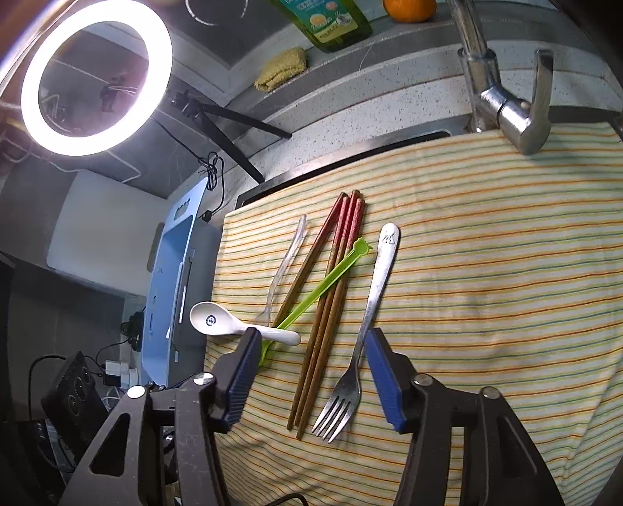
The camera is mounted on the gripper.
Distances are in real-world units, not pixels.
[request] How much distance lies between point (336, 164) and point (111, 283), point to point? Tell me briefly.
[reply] roughly 0.60 meters
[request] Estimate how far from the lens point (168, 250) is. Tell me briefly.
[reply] Its depth is about 0.41 meters.
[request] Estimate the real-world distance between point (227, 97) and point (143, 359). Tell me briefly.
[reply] That's roughly 0.56 meters.
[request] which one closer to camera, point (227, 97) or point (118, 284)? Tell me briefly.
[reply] Point (227, 97), I think.
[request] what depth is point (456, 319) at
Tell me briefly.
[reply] 0.14 meters, roughly.
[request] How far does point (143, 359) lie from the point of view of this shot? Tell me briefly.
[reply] Around 0.34 meters.
